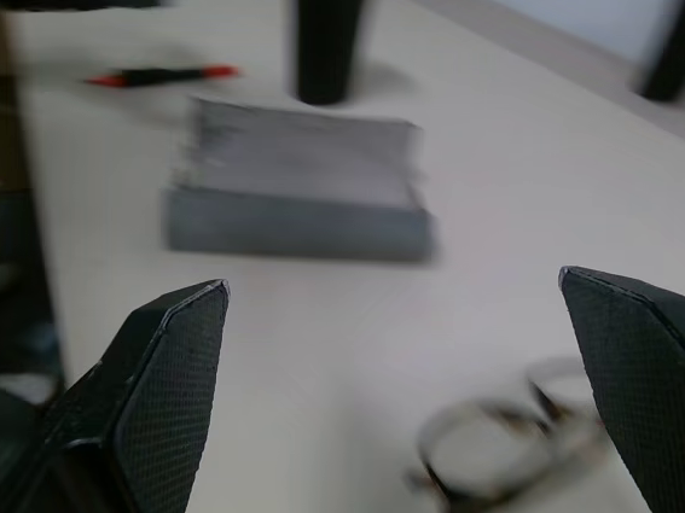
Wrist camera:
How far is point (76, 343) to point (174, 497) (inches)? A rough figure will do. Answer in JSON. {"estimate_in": 7}
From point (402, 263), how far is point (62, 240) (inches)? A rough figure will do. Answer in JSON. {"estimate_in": 8}
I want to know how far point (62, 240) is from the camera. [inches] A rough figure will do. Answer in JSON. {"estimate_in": 11}
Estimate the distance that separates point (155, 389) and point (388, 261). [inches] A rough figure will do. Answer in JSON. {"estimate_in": 9}
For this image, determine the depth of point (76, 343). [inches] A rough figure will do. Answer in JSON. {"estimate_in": 9}
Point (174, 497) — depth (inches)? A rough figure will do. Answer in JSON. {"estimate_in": 3}
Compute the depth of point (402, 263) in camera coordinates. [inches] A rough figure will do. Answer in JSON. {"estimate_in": 11}
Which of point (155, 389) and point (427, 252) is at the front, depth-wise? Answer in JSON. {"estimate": "point (155, 389)"}
